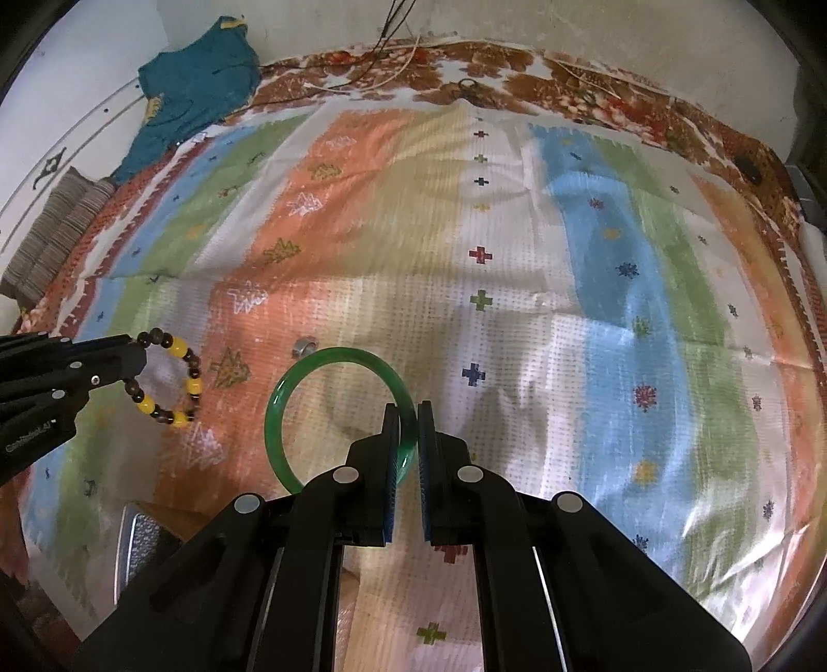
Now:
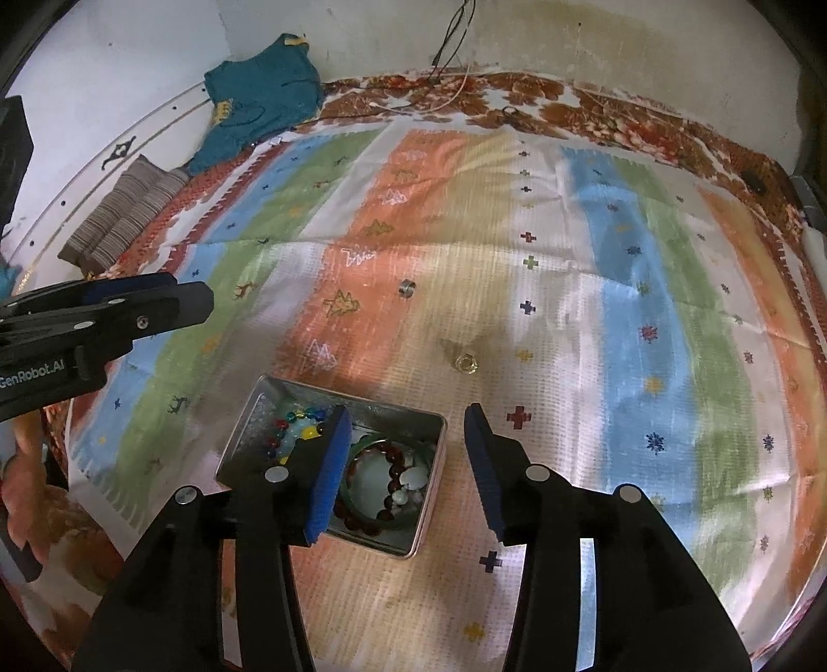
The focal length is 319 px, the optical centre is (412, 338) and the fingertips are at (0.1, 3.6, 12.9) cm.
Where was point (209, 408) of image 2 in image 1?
[111, 502]
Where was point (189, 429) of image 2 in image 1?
[102, 519]
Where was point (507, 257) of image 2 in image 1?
[446, 293]
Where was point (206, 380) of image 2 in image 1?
[105, 465]
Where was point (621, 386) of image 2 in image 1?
[601, 482]
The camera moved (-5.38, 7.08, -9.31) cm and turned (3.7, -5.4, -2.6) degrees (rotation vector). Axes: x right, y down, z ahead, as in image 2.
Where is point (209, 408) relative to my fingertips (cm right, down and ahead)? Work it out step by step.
In image 1: (111, 502)
Lens distortion: too large to triangulate
Depth ≈ 26.3 cm
Right of the camera ≈ -20.2 cm
Down from the camera ≈ 7.0 cm
Offset = (right, down, depth) - fingertips = (-20.2, 7.0, 26.3) - (0.1, 3.6, 12.9) = (-20.3, 3.4, 13.4) cm
Is that point where the fingertips would close? no
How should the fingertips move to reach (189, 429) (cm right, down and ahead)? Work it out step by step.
In image 1: (102, 519)
Lens distortion: too large to triangulate
Depth ≈ 25.2 cm
Right of the camera ≈ -22.4 cm
Down from the camera ≈ 9.2 cm
Offset = (right, down, depth) - fingertips = (-22.4, 9.2, 25.2) - (0.1, 3.6, 12.9) = (-22.5, 5.6, 12.3) cm
Is that point where the fingertips would close? no
